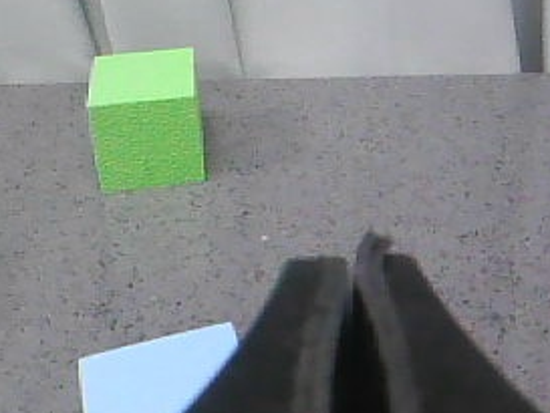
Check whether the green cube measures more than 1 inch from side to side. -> Yes
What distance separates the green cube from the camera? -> 22 inches
